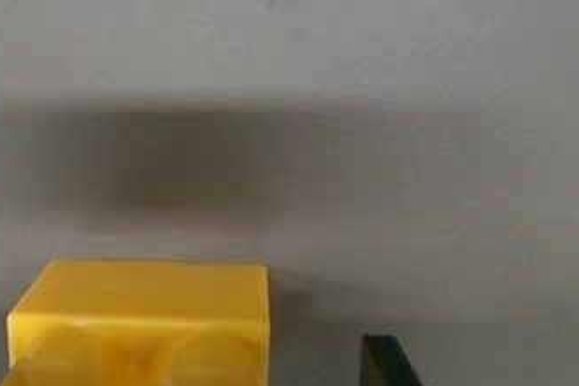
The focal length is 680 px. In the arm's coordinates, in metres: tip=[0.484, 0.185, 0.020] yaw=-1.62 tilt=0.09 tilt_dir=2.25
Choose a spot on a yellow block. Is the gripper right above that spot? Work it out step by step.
Yellow block: pixel (148, 314)
Spot straight below the gripper: (162, 348)
Error right in the image ~ -0.002 m
Error up in the image ~ 0.010 m
Image right, in the arm's axes = (cos(yaw), sin(yaw)) = (cos(-1.62), sin(-1.62)) = (-0.049, -0.999)
Image up, in the arm's axes = (-sin(yaw), cos(yaw)) = (0.999, -0.049)
Move = error right * image right + error up * image up = -0.002 * (-0.049, -0.999) + 0.010 * (0.999, -0.049) = (0.010, 0.002) m
Goal = tip + move = (0.484, 0.185) + (0.010, 0.002) = (0.494, 0.187) m
Length of the move = sqrt(0.010**2 + 0.002**2) = 0.010 m
Lined up (within 0.02 m)? 0.010 < 0.02, so yes
